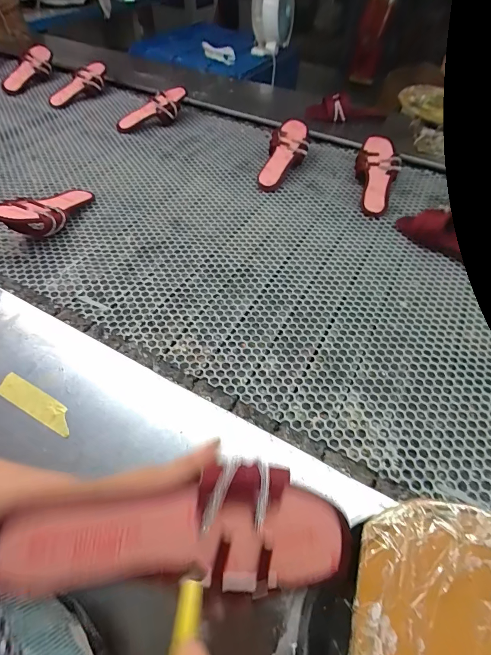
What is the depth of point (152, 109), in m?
0.963
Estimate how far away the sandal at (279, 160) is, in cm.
83.8
